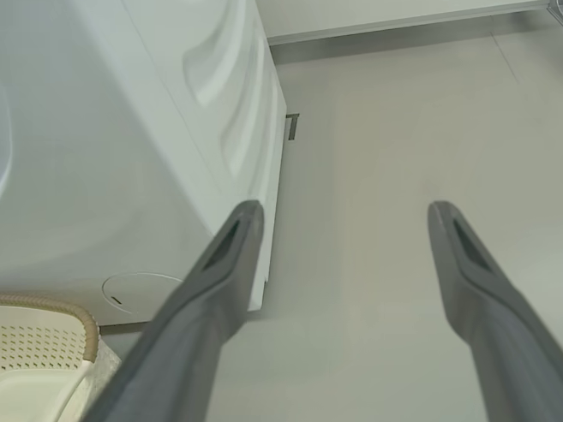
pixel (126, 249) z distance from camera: 41.2 cm
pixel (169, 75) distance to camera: 34.7 cm
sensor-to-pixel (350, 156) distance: 70.0 cm
